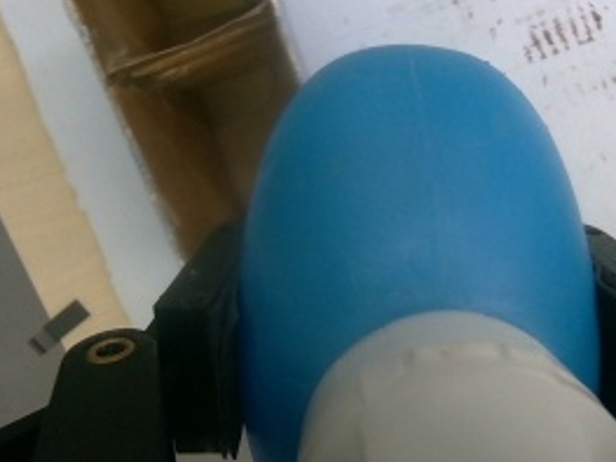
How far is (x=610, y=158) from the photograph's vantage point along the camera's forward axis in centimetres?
43.5

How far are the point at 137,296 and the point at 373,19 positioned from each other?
13.12 inches

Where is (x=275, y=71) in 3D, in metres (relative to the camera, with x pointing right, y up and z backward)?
(-0.027, 0.136, -0.435)

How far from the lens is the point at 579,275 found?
0.269ft

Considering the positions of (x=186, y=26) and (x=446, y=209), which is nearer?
(x=446, y=209)

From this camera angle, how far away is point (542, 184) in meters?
0.083

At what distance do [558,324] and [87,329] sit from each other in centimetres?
51.9

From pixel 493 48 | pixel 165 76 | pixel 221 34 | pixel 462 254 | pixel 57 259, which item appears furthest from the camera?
pixel 57 259

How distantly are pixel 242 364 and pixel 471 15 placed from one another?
1.385ft

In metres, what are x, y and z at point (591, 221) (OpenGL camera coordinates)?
(0.263, 0.009, -0.448)

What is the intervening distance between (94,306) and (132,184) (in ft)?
0.430

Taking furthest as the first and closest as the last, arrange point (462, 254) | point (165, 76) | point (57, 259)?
point (57, 259) > point (165, 76) > point (462, 254)

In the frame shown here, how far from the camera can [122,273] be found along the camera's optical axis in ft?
1.627

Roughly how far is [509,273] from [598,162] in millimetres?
436

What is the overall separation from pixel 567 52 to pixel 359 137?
16.79 inches

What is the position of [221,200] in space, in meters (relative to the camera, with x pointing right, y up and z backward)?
(-0.066, 0.024, -0.398)

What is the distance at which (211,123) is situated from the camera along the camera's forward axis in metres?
0.444

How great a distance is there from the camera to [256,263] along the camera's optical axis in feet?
0.281

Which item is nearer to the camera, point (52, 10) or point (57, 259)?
point (52, 10)

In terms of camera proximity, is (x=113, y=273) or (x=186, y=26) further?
(x=113, y=273)

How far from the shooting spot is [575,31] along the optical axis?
417 mm

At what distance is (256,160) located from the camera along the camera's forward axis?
0.452 m

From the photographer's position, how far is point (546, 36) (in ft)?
1.376
